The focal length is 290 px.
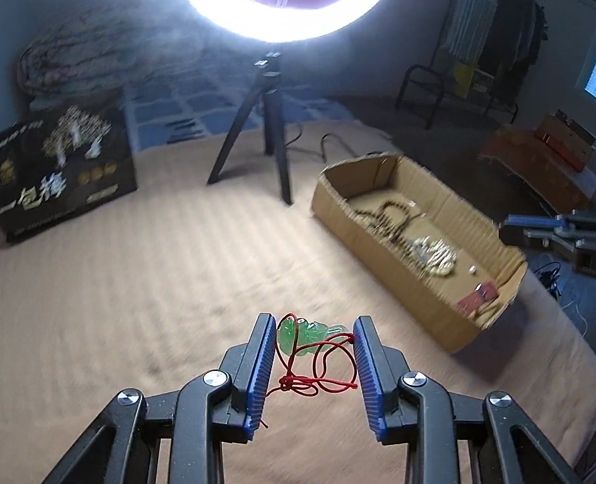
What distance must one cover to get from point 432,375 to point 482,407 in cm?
21.7

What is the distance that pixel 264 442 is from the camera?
0.190m

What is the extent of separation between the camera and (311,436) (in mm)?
198

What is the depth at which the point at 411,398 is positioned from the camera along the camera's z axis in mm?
70

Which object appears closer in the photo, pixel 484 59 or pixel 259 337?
pixel 259 337

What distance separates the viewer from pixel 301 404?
0.217 metres

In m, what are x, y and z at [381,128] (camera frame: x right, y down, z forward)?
(0.453, -0.629, 1.487)

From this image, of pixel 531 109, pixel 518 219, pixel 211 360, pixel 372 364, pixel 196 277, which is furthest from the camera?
pixel 531 109

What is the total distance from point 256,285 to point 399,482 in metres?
0.235

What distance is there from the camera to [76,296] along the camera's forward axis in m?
0.247

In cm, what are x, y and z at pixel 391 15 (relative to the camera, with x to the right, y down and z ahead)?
(58.6, -148.2, 141.5)

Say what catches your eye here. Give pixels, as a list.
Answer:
- green jade pendant (306, 338)

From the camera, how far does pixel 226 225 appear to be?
352mm

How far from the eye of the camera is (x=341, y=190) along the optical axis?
15.50 inches

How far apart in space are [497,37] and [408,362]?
2.343 m

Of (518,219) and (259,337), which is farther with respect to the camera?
(518,219)

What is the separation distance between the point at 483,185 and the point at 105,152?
1519 mm

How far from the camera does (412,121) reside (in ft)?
5.517
